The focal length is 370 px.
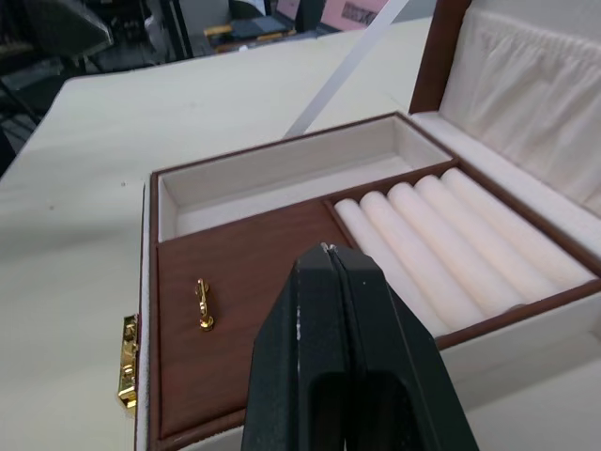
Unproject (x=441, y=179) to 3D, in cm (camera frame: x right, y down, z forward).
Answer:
(6.9, -2.1, 17.7)

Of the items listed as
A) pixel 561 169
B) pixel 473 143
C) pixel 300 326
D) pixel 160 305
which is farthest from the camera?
pixel 473 143

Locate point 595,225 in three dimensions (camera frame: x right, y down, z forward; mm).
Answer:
(119, 1, 144)

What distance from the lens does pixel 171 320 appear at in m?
0.126

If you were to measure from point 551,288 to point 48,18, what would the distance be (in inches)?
10.02

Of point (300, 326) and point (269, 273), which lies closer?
point (300, 326)

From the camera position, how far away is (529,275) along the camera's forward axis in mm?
126

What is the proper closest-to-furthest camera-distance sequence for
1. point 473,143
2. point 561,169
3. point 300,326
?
point 300,326
point 561,169
point 473,143

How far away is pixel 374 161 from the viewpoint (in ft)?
0.786

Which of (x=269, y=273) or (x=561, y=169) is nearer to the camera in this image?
(x=269, y=273)

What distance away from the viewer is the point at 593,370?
0.439 ft

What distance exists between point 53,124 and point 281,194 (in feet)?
1.179

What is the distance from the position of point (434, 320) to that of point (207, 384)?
72 mm

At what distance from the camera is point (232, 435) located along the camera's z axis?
0.096 m

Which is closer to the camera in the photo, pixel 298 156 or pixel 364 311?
pixel 364 311

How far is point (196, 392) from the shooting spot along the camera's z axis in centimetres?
10.5

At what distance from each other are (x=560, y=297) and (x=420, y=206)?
0.063 m

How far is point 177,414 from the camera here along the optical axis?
101 mm

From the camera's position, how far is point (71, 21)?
7.11 inches

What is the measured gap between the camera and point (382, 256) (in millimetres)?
140

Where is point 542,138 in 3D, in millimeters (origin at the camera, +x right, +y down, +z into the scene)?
(113, -39, 167)

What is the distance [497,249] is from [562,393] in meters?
0.056

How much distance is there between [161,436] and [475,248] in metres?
0.124
